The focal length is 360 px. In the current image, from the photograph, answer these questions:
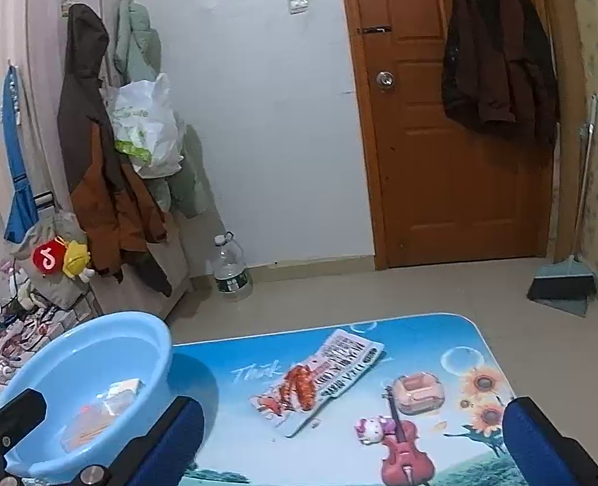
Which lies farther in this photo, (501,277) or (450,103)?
(501,277)

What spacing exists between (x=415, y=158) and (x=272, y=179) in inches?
26.57

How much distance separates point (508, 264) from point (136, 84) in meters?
1.867

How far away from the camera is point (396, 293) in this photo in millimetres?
1558

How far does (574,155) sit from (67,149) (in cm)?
195.7

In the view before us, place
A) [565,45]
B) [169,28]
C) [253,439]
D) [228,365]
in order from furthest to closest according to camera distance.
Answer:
[169,28]
[565,45]
[228,365]
[253,439]

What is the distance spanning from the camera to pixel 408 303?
146.4 cm

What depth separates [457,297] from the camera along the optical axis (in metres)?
1.424

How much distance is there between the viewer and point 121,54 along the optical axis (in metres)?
1.241

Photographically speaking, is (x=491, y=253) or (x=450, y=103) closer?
(x=450, y=103)

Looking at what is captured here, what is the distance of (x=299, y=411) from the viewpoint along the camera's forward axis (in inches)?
13.25

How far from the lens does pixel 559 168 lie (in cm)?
132.6

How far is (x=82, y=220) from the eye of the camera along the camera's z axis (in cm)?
107.8

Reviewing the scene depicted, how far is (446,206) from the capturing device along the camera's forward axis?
158.3cm

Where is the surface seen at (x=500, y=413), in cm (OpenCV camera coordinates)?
(19.5, 16.4, 27.8)

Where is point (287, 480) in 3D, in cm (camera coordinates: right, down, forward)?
(-1.7, 20.9, 26.6)

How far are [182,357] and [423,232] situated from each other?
1423 millimetres

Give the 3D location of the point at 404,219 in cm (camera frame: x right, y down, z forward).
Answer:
(49.8, -11.9, 164.9)

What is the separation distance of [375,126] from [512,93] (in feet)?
2.026

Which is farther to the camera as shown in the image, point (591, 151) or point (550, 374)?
point (591, 151)

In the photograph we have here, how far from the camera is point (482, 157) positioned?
1.455 m

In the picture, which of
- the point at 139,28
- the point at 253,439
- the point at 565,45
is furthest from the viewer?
the point at 139,28

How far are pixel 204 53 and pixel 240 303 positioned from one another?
124.1 cm
